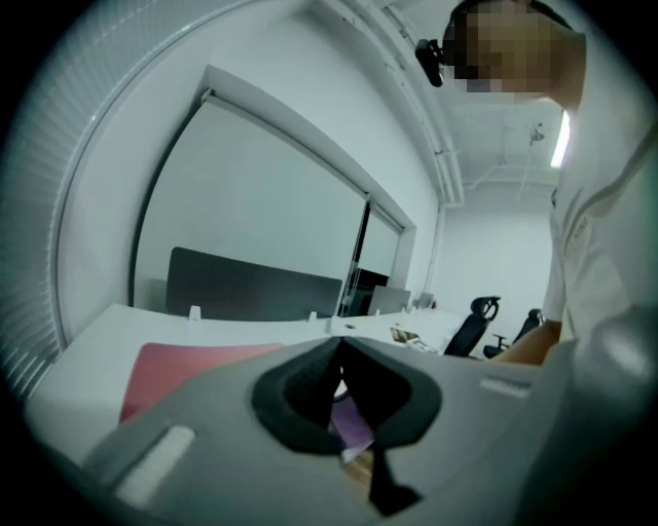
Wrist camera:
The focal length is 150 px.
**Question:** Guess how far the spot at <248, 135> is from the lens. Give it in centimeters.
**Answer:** 63.7 cm

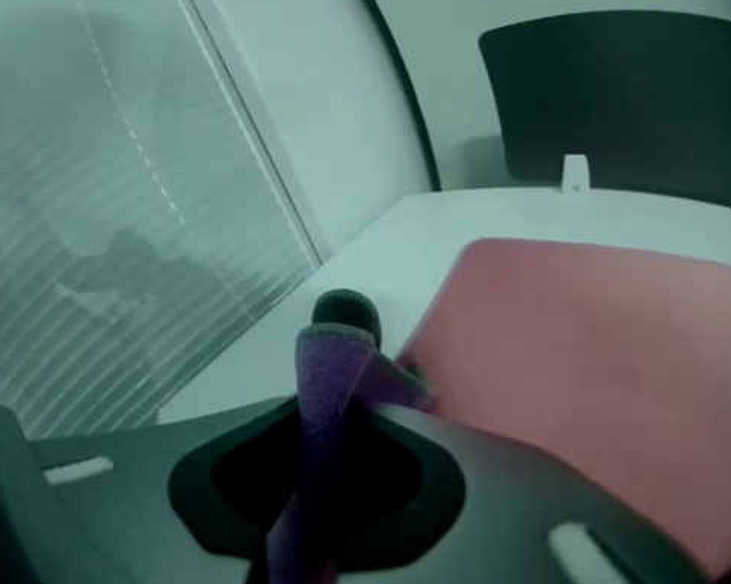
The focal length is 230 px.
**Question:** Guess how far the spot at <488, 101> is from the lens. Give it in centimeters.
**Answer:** 41.4 cm

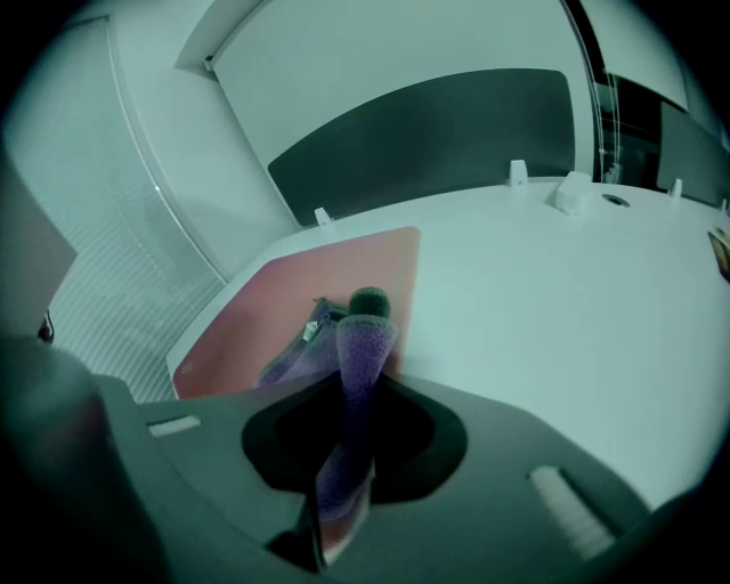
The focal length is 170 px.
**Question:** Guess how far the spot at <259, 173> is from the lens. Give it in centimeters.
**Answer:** 68.4 cm

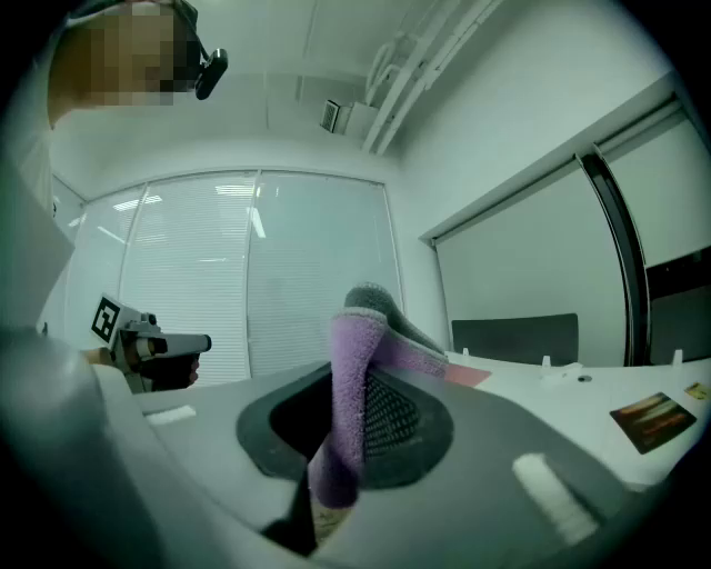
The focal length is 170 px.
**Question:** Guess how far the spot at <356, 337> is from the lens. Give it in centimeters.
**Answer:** 8.6 cm

